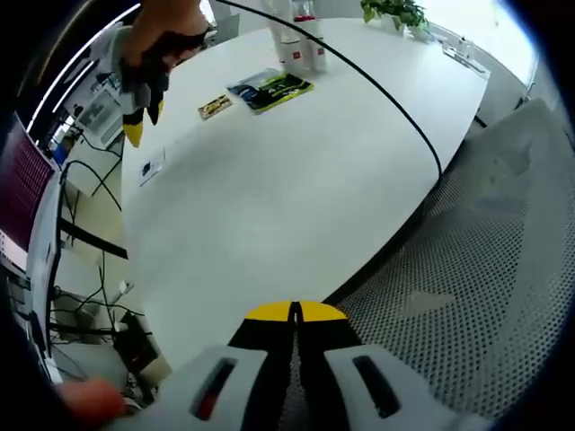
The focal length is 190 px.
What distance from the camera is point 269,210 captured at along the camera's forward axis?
0.633ft

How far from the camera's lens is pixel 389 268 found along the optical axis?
0.156 meters

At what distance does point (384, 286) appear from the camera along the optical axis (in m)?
0.149

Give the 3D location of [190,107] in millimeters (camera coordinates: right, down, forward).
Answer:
(-219, -238, 324)

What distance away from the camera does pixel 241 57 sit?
42.8 centimetres

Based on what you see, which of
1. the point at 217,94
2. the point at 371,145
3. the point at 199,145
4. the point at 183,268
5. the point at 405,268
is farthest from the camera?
the point at 217,94

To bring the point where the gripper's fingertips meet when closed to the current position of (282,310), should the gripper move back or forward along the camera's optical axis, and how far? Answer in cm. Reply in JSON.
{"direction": "back", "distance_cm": 2.8}

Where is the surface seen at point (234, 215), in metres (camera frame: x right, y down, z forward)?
(-0.059, -0.001, 0.197)

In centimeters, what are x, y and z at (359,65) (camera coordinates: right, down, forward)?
(15.9, -34.4, 31.1)

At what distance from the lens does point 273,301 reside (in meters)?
0.157

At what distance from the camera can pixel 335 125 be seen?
23.1 cm

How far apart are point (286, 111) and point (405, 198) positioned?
0.207 metres

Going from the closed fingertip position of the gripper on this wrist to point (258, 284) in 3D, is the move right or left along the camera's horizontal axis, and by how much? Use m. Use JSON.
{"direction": "left", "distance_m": 0.027}

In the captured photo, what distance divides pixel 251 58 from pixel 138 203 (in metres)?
0.489

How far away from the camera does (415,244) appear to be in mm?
159

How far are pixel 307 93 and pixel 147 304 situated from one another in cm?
39.3

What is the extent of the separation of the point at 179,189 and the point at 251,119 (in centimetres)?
14.8

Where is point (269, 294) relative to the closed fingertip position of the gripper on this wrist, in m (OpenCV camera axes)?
(-0.017, 0.020, 0.036)

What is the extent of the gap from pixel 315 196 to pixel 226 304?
14.0 centimetres

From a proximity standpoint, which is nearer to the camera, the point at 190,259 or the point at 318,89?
the point at 190,259

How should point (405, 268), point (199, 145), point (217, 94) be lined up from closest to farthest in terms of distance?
point (405, 268), point (199, 145), point (217, 94)

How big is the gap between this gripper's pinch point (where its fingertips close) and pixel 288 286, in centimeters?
3.8

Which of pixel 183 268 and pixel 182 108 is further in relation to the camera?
pixel 182 108

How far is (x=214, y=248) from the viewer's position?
18.5 centimetres

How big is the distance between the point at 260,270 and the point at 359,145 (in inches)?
7.16

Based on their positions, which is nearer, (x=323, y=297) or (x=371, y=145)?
(x=323, y=297)

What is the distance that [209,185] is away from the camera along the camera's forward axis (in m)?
0.219
